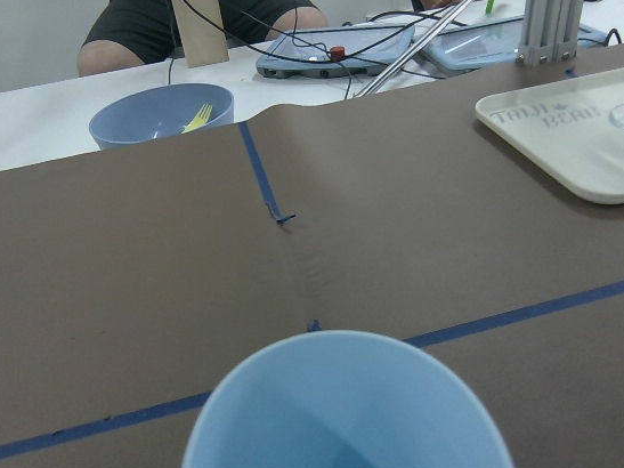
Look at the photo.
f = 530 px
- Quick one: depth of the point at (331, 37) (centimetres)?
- 112.1 centimetres
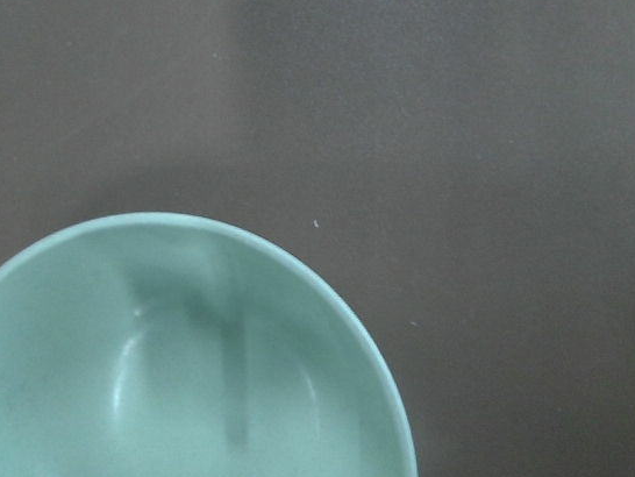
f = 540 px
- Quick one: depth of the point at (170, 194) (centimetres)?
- 19.8 centimetres
